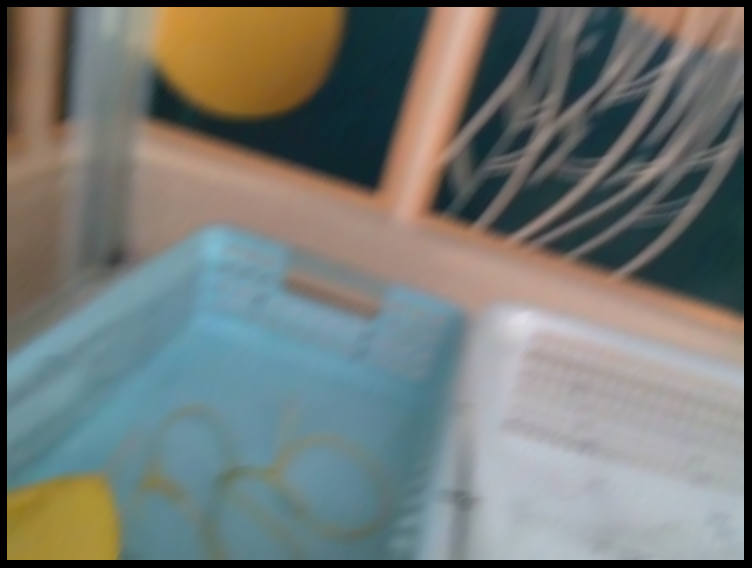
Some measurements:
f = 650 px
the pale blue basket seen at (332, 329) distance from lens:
49.7 centimetres
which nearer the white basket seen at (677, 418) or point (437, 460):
point (437, 460)
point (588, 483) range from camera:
46.3 centimetres
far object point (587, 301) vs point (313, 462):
point (587, 301)
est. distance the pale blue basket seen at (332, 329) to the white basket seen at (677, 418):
26.8 centimetres
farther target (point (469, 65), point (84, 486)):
point (469, 65)
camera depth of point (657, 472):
48.2 centimetres
